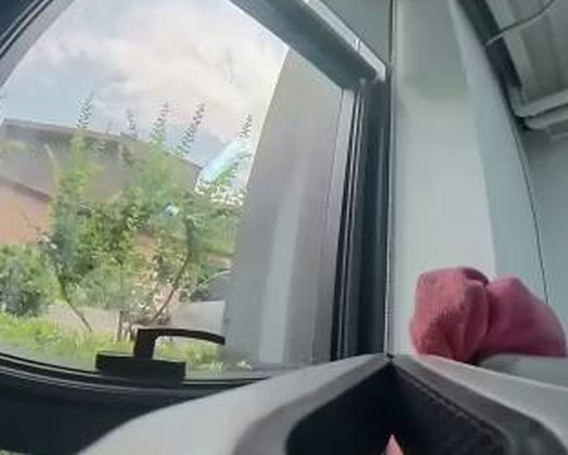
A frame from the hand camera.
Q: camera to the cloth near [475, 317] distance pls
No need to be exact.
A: Approximately 99 mm.
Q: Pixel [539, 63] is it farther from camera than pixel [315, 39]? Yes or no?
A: Yes.
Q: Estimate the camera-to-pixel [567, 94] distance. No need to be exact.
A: Approximately 973 mm.
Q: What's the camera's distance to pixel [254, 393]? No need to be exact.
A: Approximately 86 mm.
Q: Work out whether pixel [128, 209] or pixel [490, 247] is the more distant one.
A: Pixel [128, 209].
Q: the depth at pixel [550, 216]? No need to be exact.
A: Approximately 1216 mm.
